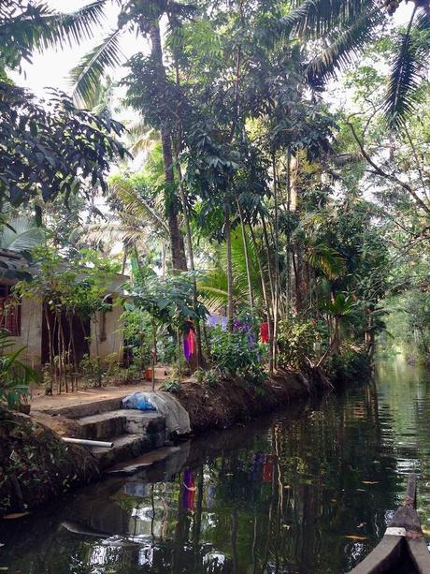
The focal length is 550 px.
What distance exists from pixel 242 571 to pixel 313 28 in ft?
47.7

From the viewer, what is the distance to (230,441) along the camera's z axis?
9.89 m

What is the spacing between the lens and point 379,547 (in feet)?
11.8

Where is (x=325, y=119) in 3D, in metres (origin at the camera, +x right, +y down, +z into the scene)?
(2.45, -3.71, 12.11)

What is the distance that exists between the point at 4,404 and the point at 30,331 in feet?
19.0

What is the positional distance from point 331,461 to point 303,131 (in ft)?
24.5

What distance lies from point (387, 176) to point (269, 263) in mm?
4490

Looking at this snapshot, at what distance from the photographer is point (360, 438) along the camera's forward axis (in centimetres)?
991

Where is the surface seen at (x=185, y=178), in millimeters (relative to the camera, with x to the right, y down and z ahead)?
(-626, -2306, 11625)

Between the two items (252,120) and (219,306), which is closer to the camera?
(252,120)

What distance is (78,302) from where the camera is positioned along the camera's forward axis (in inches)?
391

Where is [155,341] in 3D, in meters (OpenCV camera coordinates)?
(-1.14, 1.04, 10.49)

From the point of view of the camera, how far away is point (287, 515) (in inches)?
215

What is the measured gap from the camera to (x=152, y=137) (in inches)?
827

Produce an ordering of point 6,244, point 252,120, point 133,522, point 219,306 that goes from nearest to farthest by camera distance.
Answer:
1. point 133,522
2. point 6,244
3. point 252,120
4. point 219,306

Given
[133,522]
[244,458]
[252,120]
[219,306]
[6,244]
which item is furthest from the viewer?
[219,306]

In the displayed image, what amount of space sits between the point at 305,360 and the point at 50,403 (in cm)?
1032

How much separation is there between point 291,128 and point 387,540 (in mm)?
10320

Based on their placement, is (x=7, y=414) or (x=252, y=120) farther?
(x=252, y=120)

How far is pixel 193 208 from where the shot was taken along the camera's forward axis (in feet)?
44.6

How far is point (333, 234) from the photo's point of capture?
1802 centimetres

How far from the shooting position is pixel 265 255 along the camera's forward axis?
651 inches

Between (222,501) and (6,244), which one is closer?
(222,501)
